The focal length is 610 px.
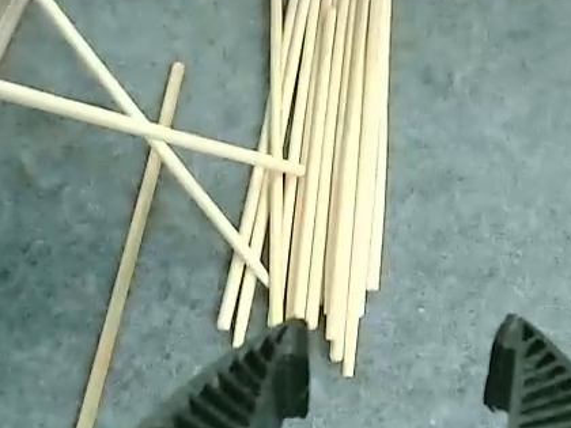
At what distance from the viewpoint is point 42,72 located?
288 millimetres

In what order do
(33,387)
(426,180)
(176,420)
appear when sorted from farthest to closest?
1. (426,180)
2. (33,387)
3. (176,420)

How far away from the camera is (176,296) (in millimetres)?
258

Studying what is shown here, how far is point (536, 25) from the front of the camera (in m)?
0.326

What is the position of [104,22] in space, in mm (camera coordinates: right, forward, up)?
(-84, 300, 90)

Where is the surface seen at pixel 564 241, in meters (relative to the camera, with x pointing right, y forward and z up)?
(0.134, 0.283, -0.013)

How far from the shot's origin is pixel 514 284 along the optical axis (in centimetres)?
27.4

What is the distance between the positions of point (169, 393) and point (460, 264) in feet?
0.449

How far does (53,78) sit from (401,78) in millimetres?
161

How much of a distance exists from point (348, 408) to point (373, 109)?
5.29 inches

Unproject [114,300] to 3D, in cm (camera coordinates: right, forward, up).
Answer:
(-6.8, 25.5, -3.5)

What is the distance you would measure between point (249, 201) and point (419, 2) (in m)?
0.148

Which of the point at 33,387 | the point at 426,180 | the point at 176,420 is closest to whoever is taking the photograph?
the point at 176,420

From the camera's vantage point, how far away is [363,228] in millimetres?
265

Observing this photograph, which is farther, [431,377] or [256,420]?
[431,377]

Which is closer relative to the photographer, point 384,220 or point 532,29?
point 384,220

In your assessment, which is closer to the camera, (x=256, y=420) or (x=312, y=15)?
(x=256, y=420)

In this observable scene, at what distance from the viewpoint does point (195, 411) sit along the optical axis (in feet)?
0.329

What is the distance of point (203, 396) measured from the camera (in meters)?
0.103

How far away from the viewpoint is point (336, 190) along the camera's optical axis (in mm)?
269

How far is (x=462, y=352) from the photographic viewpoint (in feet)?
0.857

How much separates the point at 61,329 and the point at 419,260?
151mm

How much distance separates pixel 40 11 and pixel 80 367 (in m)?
0.165
